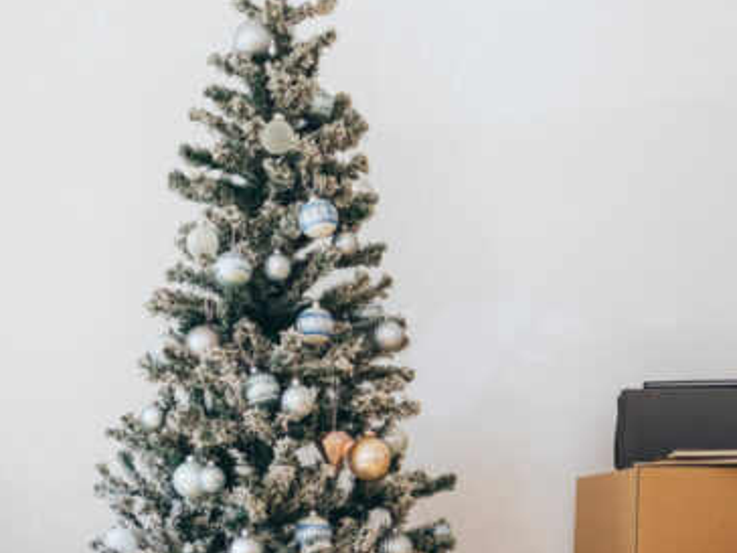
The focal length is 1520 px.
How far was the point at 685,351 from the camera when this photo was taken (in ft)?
11.8

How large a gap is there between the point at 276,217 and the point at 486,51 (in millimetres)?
831

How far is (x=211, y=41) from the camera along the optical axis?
3604mm

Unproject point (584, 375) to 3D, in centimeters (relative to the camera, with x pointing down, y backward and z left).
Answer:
(23, -357, -50)

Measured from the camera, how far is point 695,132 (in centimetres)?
367

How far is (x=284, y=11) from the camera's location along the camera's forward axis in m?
3.15

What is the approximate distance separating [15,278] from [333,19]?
96cm

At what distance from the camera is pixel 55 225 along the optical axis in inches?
139

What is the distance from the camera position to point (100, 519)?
3.43m

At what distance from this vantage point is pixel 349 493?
10.00 ft

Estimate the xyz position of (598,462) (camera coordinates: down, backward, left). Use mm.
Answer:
(433, -3535, -533)

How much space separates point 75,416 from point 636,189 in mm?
1416

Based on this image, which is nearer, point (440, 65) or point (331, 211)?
point (331, 211)

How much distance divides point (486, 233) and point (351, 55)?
1.72 ft

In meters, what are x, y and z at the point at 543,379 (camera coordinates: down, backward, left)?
(0.24, -3.56, -0.41)

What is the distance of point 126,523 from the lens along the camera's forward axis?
3024mm

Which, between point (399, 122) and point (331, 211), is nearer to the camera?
point (331, 211)

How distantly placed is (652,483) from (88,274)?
1370 mm

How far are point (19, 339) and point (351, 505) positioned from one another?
0.94 metres

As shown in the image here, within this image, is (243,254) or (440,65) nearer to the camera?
(243,254)

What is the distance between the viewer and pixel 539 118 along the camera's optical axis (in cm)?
364
